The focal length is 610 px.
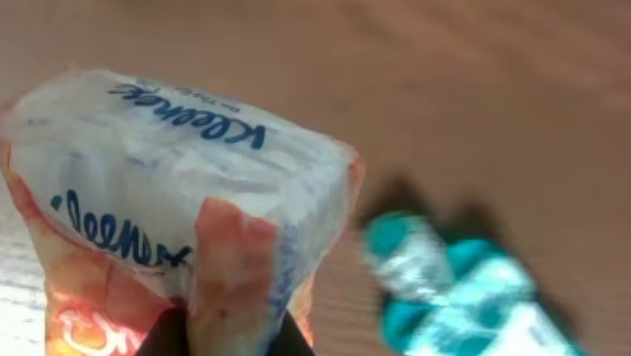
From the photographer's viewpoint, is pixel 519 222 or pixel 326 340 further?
pixel 519 222

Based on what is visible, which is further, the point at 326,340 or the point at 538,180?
the point at 538,180

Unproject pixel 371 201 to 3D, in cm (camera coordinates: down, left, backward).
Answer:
(1.1, -2.6, -30.9)

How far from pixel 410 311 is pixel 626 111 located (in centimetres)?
16.8

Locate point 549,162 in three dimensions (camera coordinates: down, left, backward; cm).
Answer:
(-0.9, -12.3, -35.1)

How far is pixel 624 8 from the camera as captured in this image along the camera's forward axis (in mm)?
343

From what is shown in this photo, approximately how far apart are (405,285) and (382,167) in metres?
0.056

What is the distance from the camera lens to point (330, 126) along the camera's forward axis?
287mm

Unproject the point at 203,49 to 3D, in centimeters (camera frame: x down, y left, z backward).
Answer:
(-5.4, 4.8, -25.1)

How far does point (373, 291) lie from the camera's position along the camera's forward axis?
32.4cm

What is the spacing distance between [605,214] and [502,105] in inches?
4.07

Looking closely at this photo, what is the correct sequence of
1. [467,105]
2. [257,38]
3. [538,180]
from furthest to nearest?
[538,180] > [467,105] > [257,38]

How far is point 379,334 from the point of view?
33.2cm

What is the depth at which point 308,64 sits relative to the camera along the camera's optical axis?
10.79 inches

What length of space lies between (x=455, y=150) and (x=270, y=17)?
121 millimetres

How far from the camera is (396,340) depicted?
31.9cm

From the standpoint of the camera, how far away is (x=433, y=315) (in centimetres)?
31.0

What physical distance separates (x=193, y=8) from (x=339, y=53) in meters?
0.071

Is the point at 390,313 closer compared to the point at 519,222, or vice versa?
the point at 390,313

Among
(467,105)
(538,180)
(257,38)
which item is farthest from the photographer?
(538,180)

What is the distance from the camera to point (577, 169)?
36.0 cm

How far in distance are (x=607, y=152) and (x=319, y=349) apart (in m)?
0.194

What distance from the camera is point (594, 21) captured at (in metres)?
0.337
